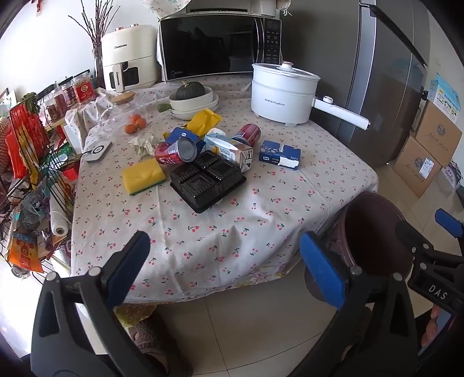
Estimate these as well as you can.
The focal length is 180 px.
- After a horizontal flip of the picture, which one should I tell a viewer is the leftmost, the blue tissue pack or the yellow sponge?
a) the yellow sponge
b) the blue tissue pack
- b
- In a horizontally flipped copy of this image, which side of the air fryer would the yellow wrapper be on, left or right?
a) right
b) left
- b
